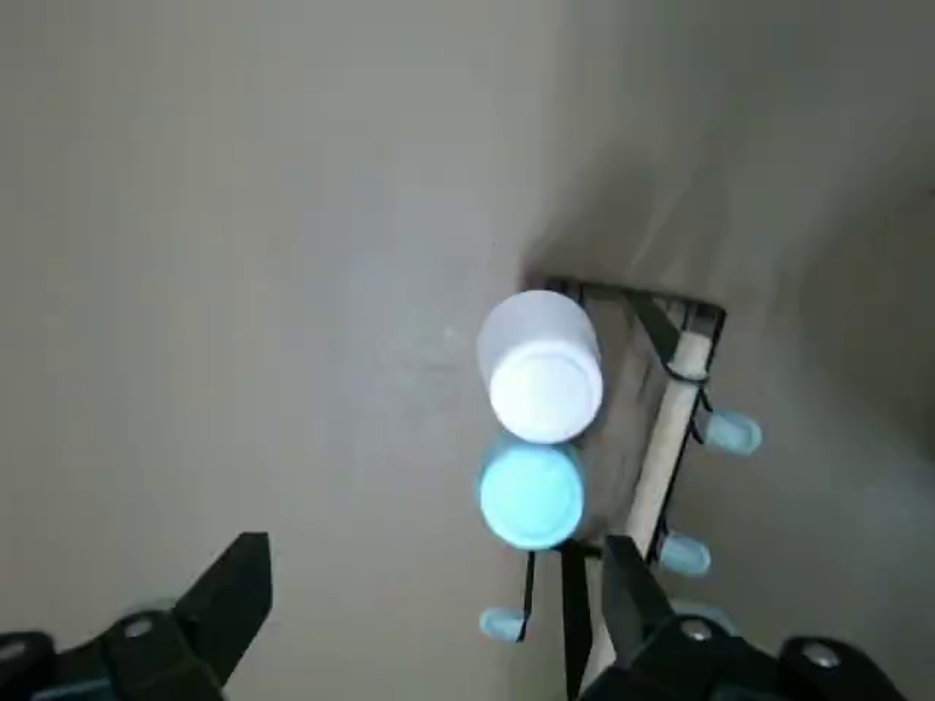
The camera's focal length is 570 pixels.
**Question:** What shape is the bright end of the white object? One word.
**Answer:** Round

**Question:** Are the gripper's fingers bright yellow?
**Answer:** No, the gripper's fingers are black.

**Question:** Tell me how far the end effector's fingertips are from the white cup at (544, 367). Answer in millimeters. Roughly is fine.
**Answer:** 137 millimetres.

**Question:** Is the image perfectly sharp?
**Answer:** No, the image looks somewhat soft and blurry.

